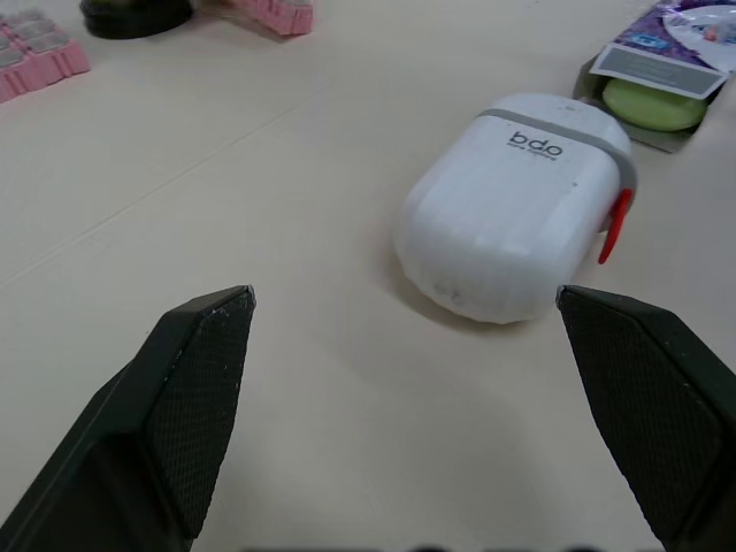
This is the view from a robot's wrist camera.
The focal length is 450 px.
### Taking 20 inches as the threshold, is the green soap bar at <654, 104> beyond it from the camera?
No.

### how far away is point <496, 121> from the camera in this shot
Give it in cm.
17.5 centimeters.

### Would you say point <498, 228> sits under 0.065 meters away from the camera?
No.

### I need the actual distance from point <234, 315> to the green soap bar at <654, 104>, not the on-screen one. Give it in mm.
233 millimeters.

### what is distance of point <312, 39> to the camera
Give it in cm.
33.0 centimeters.

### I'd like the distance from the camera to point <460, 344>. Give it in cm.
15.5 centimeters.

